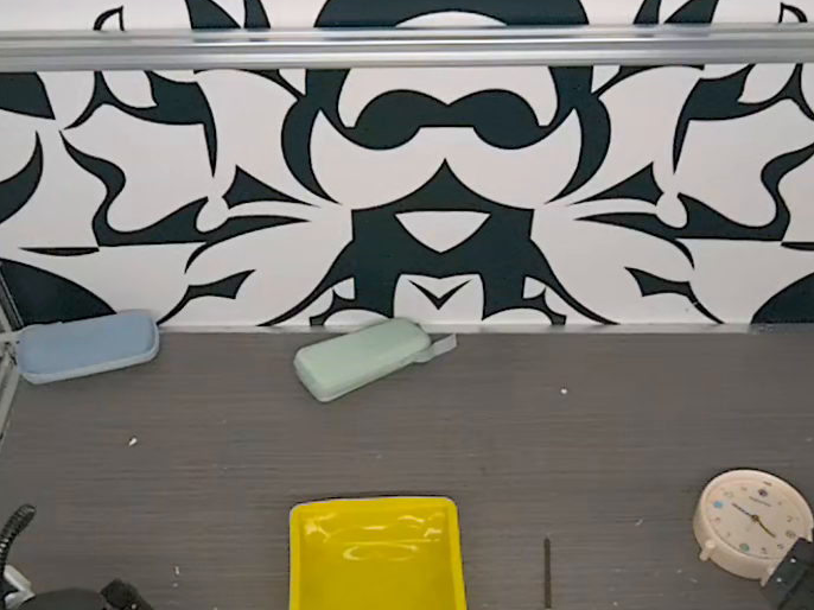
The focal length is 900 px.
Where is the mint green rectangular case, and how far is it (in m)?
(330, 370), 1.164 m
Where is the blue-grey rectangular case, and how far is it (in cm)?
(64, 349), 119.0 cm
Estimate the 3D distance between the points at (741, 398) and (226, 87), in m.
0.754
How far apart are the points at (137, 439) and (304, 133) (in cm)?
42.6
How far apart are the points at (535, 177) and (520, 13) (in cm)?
20.5
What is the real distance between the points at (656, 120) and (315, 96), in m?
0.396
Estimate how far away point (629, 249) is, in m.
1.182
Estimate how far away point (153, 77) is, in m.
0.996
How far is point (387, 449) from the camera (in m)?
1.113
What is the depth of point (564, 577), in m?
0.994
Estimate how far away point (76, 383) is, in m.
1.176
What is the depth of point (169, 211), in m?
1.144
